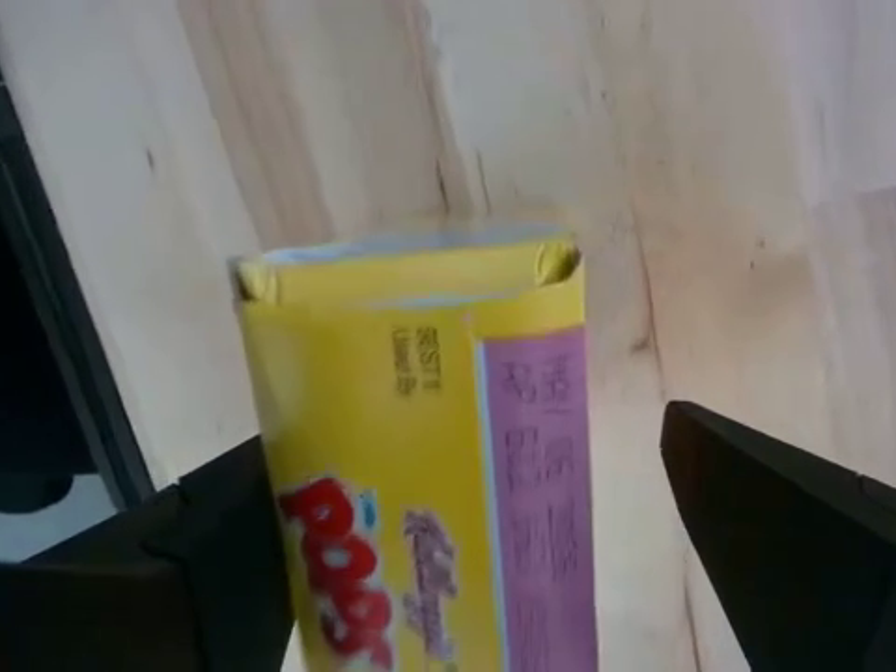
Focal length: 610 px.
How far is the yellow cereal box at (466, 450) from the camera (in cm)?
6.7
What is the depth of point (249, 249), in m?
0.19
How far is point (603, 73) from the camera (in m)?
0.17
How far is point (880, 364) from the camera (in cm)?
17.2
